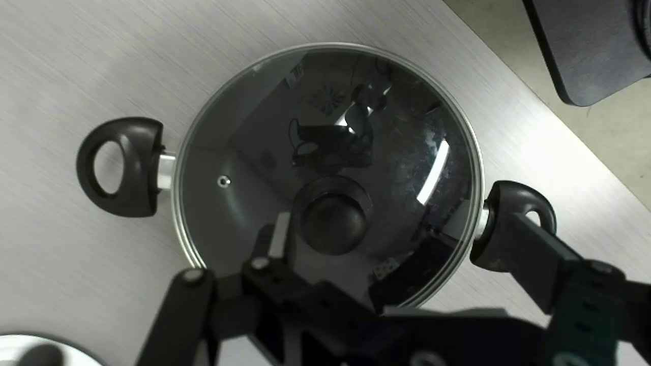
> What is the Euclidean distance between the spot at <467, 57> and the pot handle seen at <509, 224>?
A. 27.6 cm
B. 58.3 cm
A. 27.6 cm
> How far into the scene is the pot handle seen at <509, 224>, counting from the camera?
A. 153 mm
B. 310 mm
A. 153 mm
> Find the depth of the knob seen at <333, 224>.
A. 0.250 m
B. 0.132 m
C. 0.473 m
A. 0.250 m
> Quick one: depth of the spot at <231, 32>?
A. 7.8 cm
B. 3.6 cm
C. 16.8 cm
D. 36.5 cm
D. 36.5 cm
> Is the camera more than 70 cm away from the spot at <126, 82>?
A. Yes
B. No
B. No
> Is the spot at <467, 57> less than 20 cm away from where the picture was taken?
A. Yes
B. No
B. No
